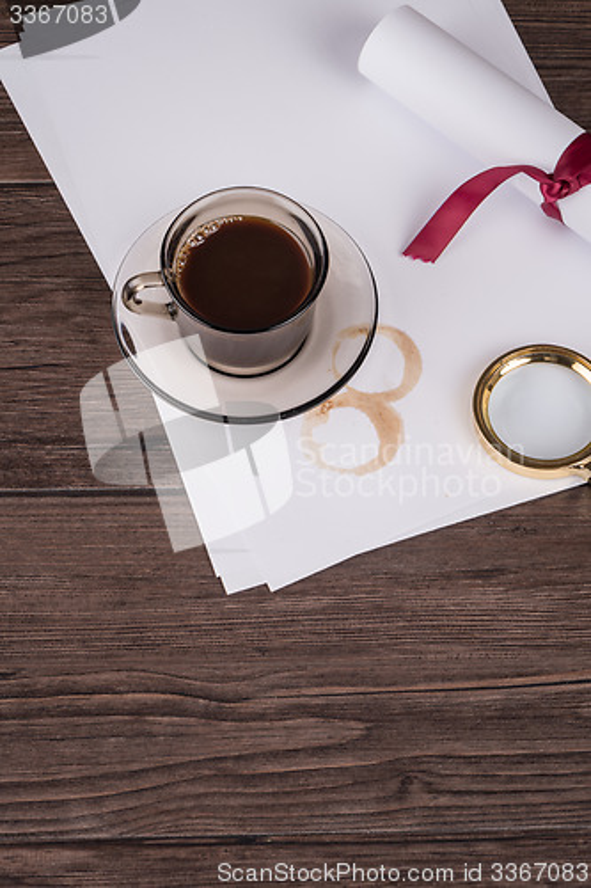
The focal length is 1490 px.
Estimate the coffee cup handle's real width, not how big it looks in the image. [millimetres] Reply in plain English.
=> About 23mm.
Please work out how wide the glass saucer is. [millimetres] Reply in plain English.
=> The glass saucer: about 129mm.
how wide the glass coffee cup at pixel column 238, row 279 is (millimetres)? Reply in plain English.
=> roughly 89mm
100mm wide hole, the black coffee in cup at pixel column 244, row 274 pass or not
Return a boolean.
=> true
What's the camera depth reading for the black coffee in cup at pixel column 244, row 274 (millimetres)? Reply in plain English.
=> Looks like 755mm.
